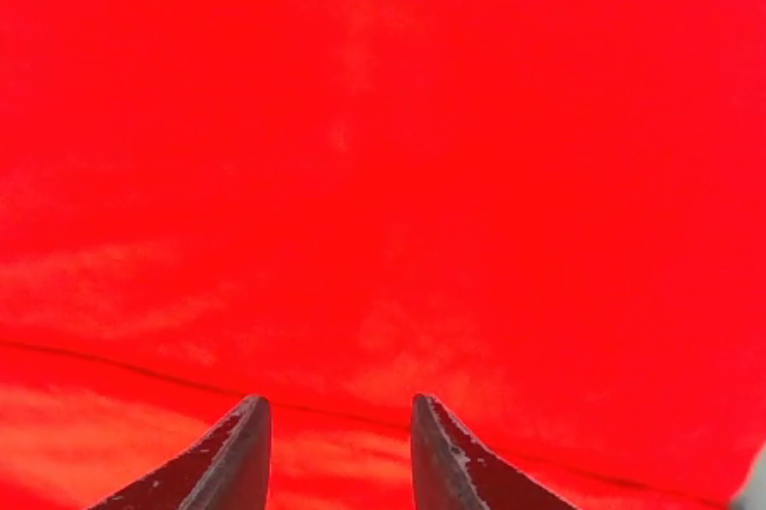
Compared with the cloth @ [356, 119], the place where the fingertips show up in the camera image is lower.
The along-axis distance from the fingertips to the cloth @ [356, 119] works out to 117 millimeters.
